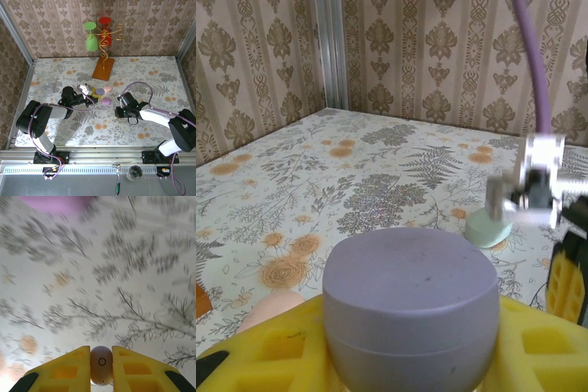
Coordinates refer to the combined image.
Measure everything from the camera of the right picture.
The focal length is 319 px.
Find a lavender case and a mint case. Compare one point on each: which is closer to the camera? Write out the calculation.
Lavender case: at (411, 314), depth ≈ 5.3 cm
Mint case: at (487, 232), depth ≈ 33.5 cm
Depths: 5.3 < 33.5
Closer: lavender case
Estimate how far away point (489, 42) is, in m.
0.622
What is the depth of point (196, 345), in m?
0.242
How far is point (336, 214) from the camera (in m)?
0.395
